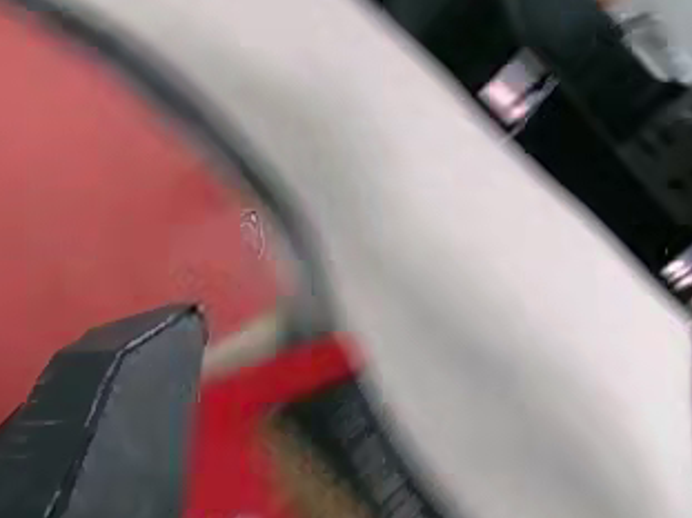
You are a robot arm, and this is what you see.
<question>Quick one: depth of the surface at 161,467 in metres?</question>
<answer>Depth: 0.088 m.</answer>
<question>Compute the depth of the surface at 116,372 in camera coordinates. I need it in metres.</question>
<answer>Approximately 0.079 m.</answer>
<question>The surface at 99,501 or the surface at 566,63: which one is nearer the camera?</question>
<answer>It's the surface at 99,501.</answer>
